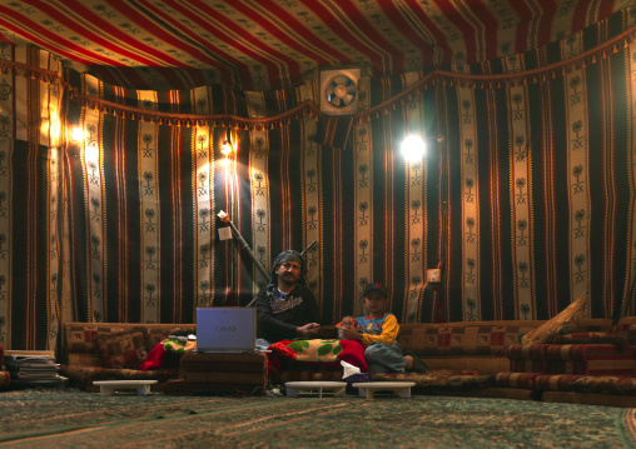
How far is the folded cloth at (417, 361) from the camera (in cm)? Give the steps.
Edges: (404, 351), (427, 371)
True span ≈ 25.7 cm
Span in the image = √((427 - 404)² + (371 - 351)²) = 30 px
Focal length ≈ 700 px
Distance = focal length × true span / span in the image = 700 × 25.7 / 30 = 599.7 cm
